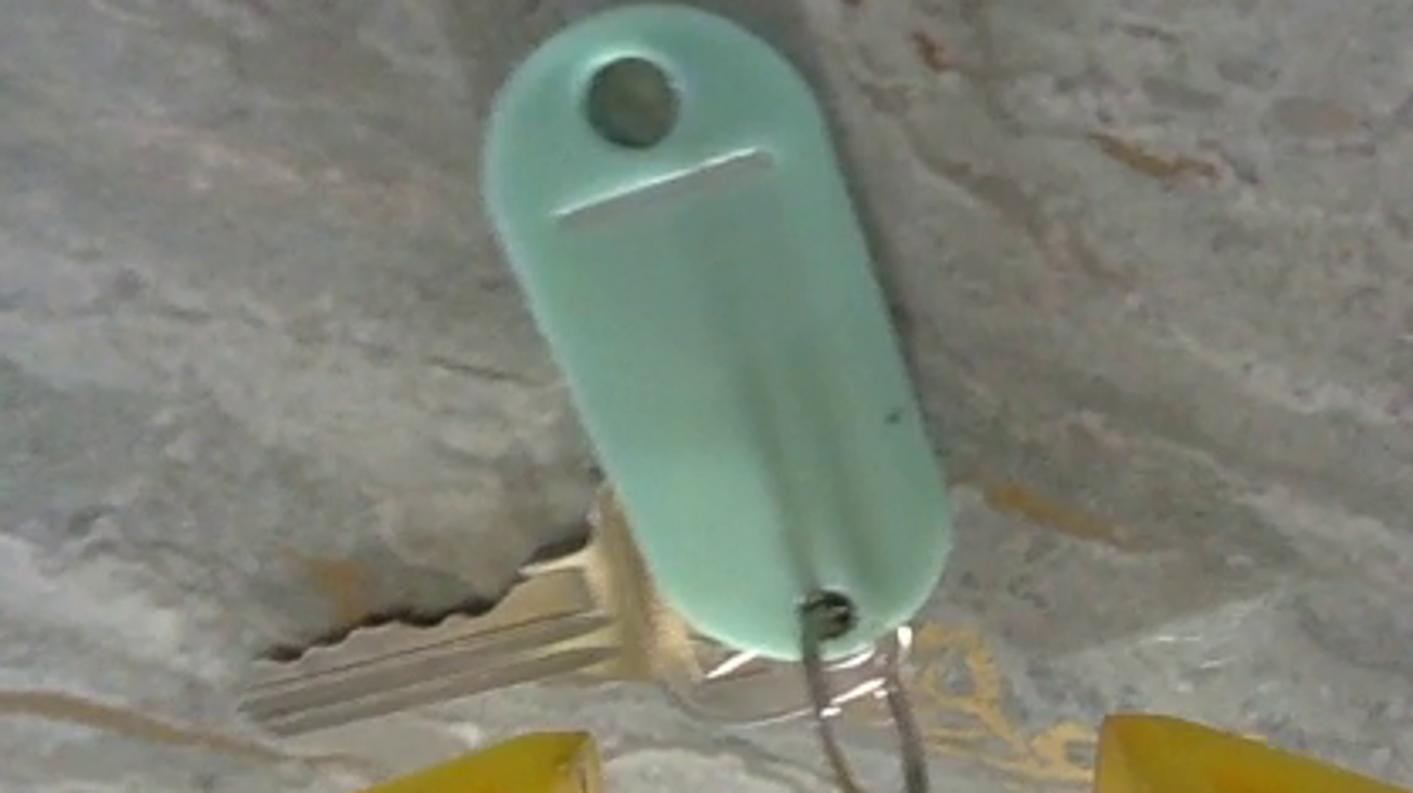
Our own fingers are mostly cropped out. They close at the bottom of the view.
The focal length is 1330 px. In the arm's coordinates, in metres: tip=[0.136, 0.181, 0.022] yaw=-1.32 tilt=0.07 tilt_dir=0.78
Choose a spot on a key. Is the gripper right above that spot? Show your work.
Key: pixel (581, 618)
Going straight down, the gripper lands at: (856, 683)
Gap right in the image ≈ -0.021 m
Gap up in the image ≈ 0.006 m
Image right, in the arm's axes = (cos(yaw), sin(yaw)) = (cos(-1.32), sin(-1.32)) = (0.248, -0.969)
Image up, in the arm's axes = (-sin(yaw), cos(yaw)) = (0.969, 0.248)
Move = gap right × image right + gap up × image up = -0.021 × (0.248, -0.969) + 0.006 × (0.969, 0.248) = (0.001, 0.022) m
New position = tip + move = (0.136, 0.181) + (0.001, 0.022) = (0.137, 0.203) m
Distance to move = √(0.001² + 0.022²) = 0.022 m
Lined up (within 0.02 m)? 0.022 ≥ 0.02, so no
